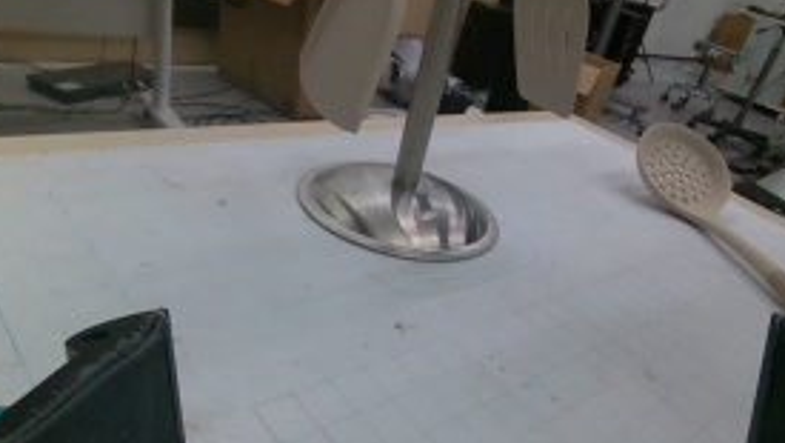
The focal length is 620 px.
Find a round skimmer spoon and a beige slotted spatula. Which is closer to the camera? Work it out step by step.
Round skimmer spoon: pixel (680, 164), depth ≈ 59.8 cm
Beige slotted spatula: pixel (552, 12), depth ≈ 33.7 cm
Comparison: 33.7 < 59.8
Closer: beige slotted spatula
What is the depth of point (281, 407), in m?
0.271
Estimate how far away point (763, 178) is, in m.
3.027
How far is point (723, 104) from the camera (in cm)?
364.3
